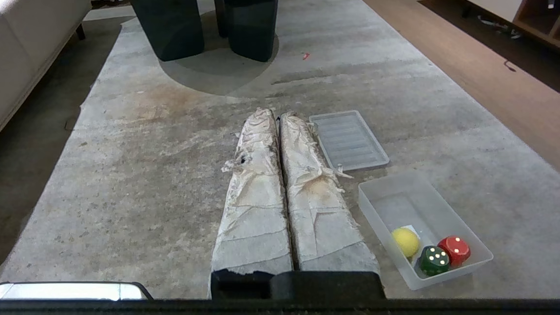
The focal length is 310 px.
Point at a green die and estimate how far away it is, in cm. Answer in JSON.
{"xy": [433, 262], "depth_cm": 68.2}
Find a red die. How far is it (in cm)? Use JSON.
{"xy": [453, 245], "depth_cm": 70.2}
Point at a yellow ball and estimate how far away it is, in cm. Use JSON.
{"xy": [407, 240], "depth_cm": 71.5}
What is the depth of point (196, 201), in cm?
91.9
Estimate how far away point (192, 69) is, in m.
1.491
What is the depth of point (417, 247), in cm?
71.1
